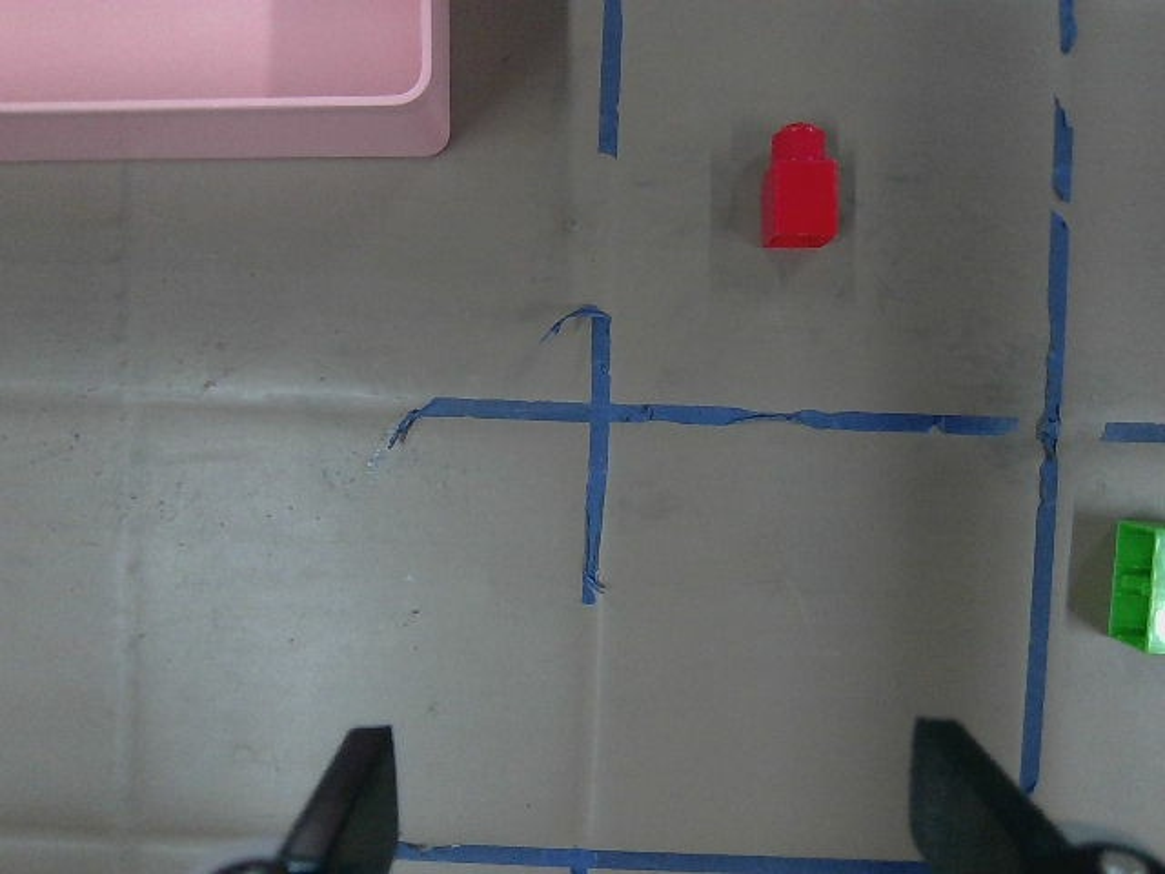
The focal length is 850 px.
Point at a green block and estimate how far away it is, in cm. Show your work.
Location: (1138, 565)
Opposite edges: (1136, 523), (1136, 647)
Size in the image = 647 - 523 = 124 px
Actual size ≈ 6.3 cm
Distance = focal length * actual size / size in the image = 850 * 6.3 / 124 = 43.2 cm
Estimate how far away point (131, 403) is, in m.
0.45
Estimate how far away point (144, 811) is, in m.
0.46
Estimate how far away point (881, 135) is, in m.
0.44
